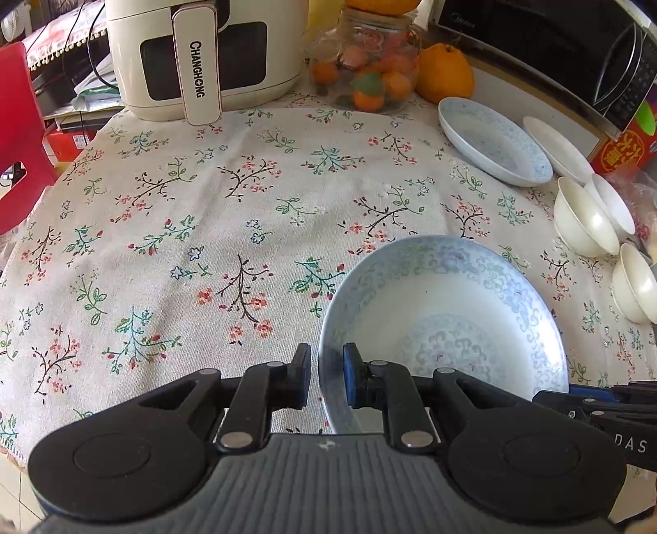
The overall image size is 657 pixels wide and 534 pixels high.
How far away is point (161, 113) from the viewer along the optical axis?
0.269 meters

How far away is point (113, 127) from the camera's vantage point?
27.1 centimetres

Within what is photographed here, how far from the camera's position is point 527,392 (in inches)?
6.49

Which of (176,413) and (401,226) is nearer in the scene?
(176,413)

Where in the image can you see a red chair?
[15,136]

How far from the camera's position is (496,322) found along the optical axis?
0.191m

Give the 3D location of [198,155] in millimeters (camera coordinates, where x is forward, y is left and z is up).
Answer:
(254, 120, 117)

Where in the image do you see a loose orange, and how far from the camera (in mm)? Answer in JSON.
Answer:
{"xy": [444, 73], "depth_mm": 336}

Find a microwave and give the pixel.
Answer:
[555, 52]

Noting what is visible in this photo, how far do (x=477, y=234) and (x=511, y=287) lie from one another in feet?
0.265

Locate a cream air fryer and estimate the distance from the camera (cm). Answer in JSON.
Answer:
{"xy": [200, 56], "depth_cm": 18.4}

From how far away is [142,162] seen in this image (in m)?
0.247

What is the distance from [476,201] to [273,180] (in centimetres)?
20.1

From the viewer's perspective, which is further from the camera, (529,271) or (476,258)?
(529,271)

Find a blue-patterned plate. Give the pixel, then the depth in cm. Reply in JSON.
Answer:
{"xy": [448, 329], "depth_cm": 18.8}

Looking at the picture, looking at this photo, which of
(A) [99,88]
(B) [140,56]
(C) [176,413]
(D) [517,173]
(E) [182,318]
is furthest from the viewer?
(A) [99,88]

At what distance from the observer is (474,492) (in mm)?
41

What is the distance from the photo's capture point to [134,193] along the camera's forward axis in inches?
8.91

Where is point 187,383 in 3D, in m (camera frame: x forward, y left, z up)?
(0.084, 0.043, -0.032)

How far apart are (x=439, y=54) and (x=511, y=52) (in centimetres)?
14.2

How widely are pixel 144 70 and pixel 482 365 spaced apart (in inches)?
15.72

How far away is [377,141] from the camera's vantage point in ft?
0.963
